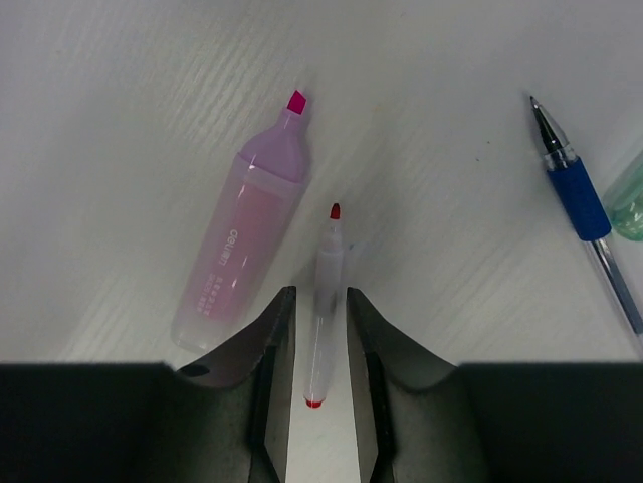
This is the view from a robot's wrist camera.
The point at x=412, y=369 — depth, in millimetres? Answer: 74
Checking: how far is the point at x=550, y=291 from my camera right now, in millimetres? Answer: 149
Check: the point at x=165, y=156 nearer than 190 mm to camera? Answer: Yes.
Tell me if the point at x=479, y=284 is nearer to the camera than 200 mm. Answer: Yes.
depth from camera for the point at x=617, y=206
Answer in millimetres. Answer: 133
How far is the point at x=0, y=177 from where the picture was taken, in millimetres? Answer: 140
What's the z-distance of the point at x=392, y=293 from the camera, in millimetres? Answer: 152
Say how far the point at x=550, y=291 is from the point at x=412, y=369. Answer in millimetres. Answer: 103
